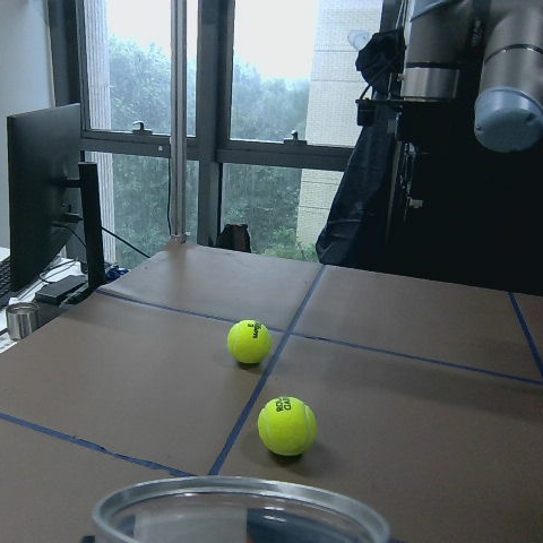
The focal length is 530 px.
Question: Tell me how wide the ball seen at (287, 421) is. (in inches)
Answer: 2.6

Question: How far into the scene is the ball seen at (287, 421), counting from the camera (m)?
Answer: 0.597

